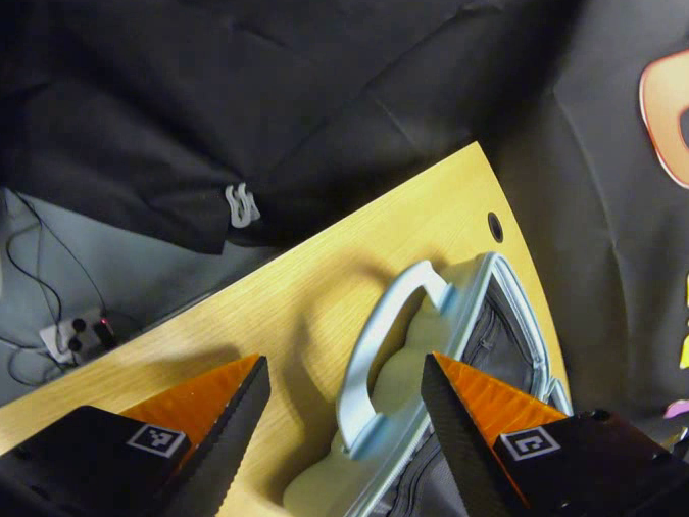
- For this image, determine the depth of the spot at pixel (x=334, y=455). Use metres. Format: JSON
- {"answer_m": 0.135}
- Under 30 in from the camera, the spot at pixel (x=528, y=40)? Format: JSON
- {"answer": true}
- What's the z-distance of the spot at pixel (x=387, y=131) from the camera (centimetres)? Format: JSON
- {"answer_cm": 58.1}
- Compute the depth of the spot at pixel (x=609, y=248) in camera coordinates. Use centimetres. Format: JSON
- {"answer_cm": 45.1}
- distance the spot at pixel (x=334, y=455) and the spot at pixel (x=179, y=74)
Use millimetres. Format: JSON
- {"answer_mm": 557}
